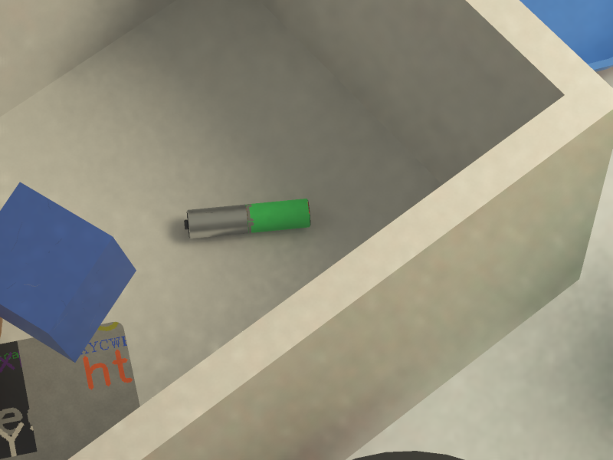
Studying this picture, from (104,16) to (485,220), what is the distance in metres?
0.21

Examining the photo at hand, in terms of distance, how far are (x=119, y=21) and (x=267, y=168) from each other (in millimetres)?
81

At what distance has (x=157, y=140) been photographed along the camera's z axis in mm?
817

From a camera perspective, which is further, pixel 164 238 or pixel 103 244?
pixel 164 238

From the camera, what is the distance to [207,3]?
0.85 metres

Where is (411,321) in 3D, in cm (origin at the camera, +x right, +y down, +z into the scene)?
(3.3, 2.9, 70.2)

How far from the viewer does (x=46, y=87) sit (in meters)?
0.83

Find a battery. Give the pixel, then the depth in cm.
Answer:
(247,218), 79.0 cm

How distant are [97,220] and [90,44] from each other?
72mm

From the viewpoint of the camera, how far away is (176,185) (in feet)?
2.65

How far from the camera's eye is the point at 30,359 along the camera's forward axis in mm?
772

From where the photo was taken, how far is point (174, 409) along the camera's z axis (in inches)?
25.04

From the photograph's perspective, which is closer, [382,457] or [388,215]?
[382,457]

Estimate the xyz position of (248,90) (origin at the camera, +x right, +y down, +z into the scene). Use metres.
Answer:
(-0.022, -0.053, 0.829)

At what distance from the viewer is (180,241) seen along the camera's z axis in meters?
0.80

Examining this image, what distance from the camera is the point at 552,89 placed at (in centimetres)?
69.5

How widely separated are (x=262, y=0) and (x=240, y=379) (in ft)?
0.80

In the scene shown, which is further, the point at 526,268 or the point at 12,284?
the point at 526,268
